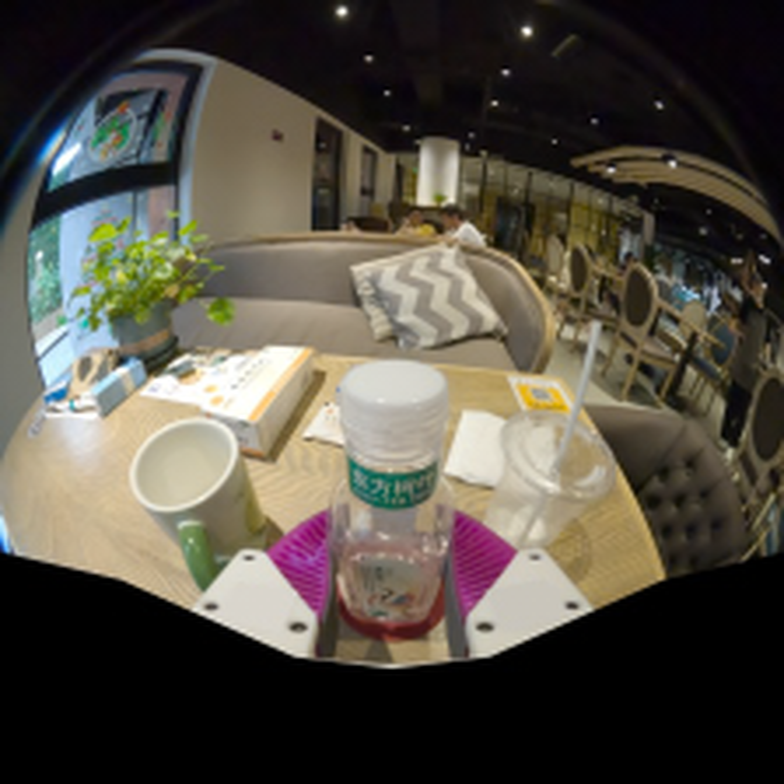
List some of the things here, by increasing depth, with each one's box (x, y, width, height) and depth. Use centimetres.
1. clear plastic cup: [483, 410, 133, 140]; 16.4 cm
2. white drinking straw: [511, 322, 91, 224]; 19.1 cm
3. white mug: [130, 420, 136, 168]; 19.4 cm
4. white cardboard box: [203, 346, 112, 112]; 29.5 cm
5. white napkin: [444, 410, 60, 76]; 31.7 cm
6. white napkin: [301, 402, 45, 42]; 34.6 cm
7. yellow QR code card: [508, 374, 62, 39]; 43.9 cm
8. gray chevron pillow: [371, 248, 137, 98]; 104.7 cm
9. gray sofa: [175, 231, 378, 140]; 133.4 cm
10. wooden chair: [602, 262, 74, 144]; 154.8 cm
11. wooden chair: [556, 245, 60, 101]; 231.4 cm
12. wooden chair: [546, 234, 21, 64]; 303.3 cm

